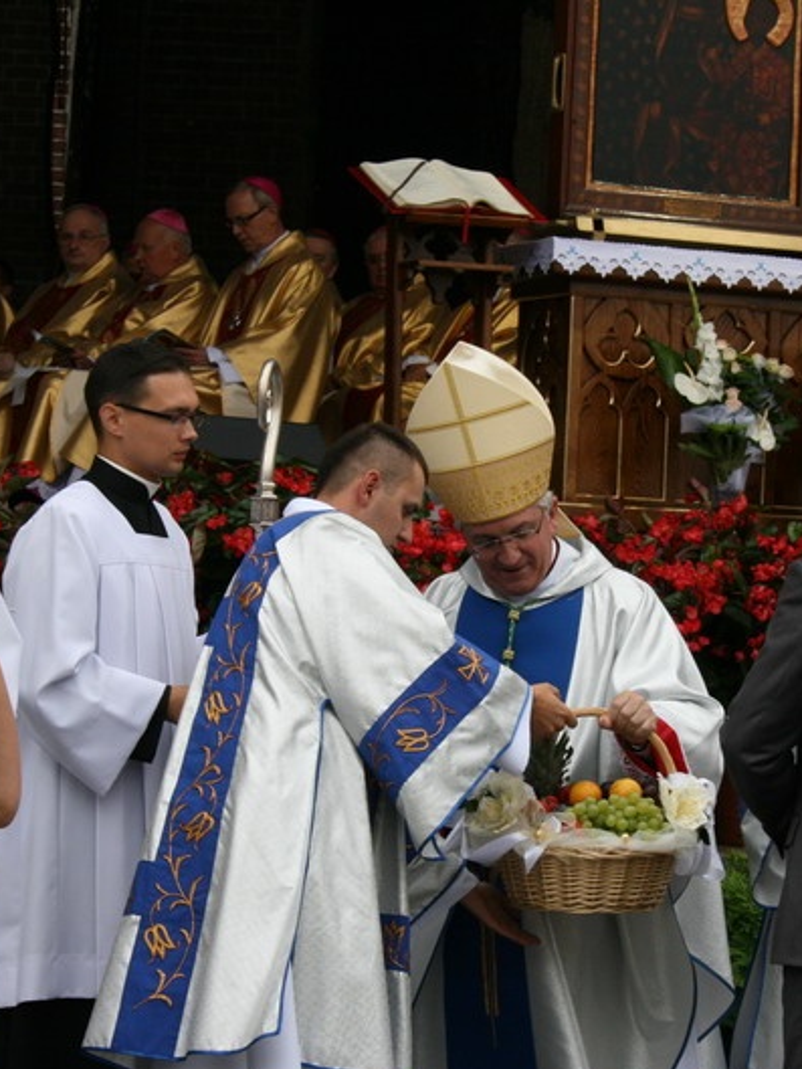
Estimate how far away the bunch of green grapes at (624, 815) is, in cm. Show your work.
Edge pixels: (574, 817), (664, 815)
Physical span ≈ 16.9 cm
Apparent span = √((664 - 574)² + (817 - 815)²) = 90 px
Focal length ≈ 2630 px
Distance from the camera = focal length · physical span / apparent span = 2630 · 16.9 / 90 = 493.9 cm
